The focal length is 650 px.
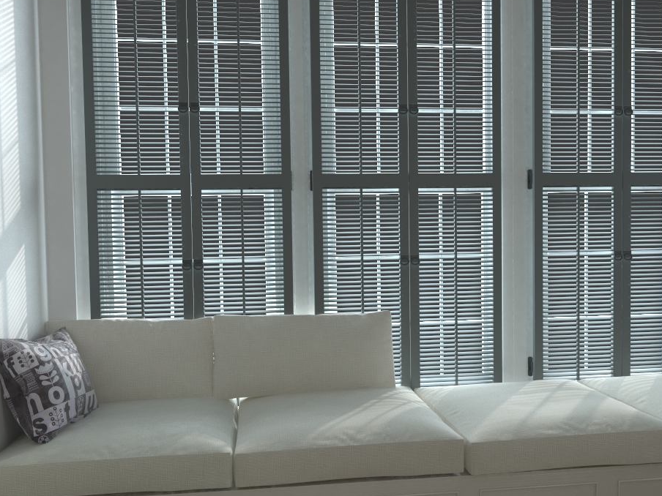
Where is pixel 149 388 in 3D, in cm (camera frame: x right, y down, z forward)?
(-74, 57, 264)

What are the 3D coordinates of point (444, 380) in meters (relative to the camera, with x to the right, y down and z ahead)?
(0.52, 0.61, 2.95)

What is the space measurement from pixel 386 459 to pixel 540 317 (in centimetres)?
122

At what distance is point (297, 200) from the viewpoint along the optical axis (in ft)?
9.54

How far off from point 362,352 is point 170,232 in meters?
0.97

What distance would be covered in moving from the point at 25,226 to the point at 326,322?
4.13 feet

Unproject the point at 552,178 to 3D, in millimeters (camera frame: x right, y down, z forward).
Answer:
(1019, -318, 2991)

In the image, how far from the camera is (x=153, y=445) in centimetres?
212

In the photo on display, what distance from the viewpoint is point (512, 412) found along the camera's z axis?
94.0 inches

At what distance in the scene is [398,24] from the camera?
9.47ft

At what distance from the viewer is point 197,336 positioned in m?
2.73

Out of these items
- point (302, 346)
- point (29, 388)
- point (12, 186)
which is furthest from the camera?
point (302, 346)

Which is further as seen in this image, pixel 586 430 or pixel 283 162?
pixel 283 162

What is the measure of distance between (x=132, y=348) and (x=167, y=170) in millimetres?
786

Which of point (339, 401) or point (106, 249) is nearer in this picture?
point (339, 401)

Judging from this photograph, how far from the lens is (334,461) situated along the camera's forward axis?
2132 mm

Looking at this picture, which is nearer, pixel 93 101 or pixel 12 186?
pixel 12 186

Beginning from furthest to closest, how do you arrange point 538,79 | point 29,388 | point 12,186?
point 538,79 > point 12,186 > point 29,388

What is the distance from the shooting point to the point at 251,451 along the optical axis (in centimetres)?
210

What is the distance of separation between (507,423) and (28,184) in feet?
6.61

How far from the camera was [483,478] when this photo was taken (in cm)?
220

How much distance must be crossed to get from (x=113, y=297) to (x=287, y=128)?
1.04 meters

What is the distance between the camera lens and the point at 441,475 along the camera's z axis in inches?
86.5
